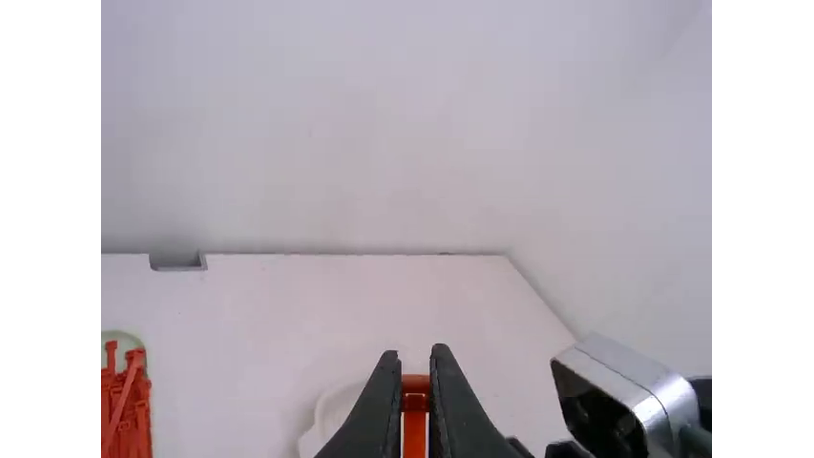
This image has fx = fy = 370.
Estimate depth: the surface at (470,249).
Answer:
95.5 cm
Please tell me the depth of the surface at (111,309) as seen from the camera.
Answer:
40.8 cm
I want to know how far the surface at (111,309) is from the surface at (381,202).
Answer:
40.7 cm
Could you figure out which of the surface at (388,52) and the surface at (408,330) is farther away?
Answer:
the surface at (408,330)
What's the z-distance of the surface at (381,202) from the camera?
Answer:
67.5 cm
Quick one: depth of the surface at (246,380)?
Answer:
42.5 cm
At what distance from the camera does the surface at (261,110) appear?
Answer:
45.4 cm
